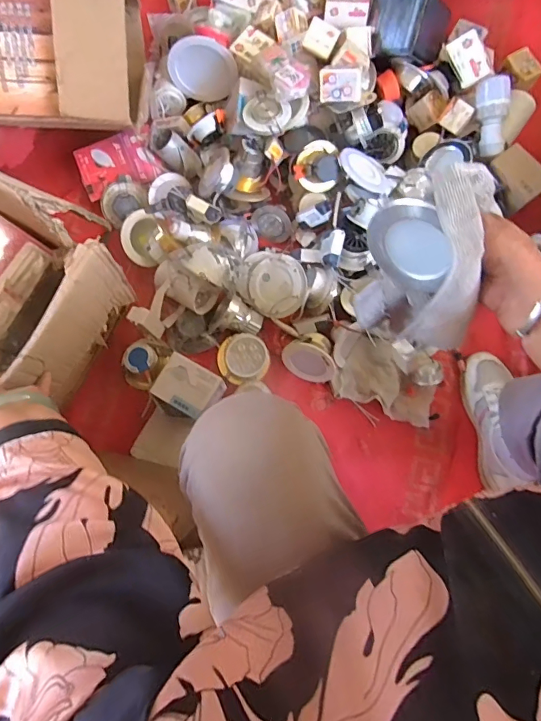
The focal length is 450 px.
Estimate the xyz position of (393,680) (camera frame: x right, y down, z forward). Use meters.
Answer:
(0.050, 0.132, 0.203)

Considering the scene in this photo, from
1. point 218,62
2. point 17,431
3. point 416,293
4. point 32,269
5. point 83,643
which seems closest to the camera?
point 83,643

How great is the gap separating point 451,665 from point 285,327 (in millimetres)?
666

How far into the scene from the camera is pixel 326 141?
0.798 metres

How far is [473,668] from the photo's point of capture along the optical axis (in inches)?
7.72

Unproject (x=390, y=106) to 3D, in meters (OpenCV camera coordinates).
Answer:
(0.241, -0.513, 0.859)

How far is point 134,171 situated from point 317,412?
595 millimetres

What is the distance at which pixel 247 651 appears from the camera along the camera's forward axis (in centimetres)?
22.2

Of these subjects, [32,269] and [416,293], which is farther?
[32,269]

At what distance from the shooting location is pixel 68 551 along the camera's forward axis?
0.296 m

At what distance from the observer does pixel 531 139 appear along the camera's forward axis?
96.9cm

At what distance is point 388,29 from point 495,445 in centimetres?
80.2

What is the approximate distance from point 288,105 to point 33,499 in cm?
75.7

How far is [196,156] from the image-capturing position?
2.913 feet

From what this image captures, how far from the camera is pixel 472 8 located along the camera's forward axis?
1050 millimetres

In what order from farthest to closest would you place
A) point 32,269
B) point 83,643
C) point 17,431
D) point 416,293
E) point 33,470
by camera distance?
1. point 32,269
2. point 416,293
3. point 17,431
4. point 33,470
5. point 83,643

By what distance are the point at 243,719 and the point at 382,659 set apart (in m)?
0.068

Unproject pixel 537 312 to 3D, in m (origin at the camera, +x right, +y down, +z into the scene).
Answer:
(0.214, -0.040, 0.365)

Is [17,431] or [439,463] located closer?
[17,431]

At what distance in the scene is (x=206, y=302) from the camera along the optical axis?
832 millimetres

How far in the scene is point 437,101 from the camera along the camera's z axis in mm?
870

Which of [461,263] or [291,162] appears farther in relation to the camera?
[291,162]

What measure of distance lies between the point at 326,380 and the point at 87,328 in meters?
0.426
